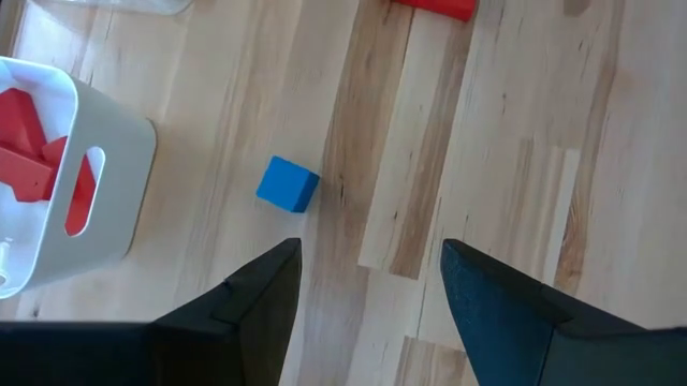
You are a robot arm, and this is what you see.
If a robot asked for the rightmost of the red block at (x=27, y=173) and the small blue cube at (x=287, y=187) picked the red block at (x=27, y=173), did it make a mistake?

Yes

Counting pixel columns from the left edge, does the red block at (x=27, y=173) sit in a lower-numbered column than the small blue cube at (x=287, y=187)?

Yes

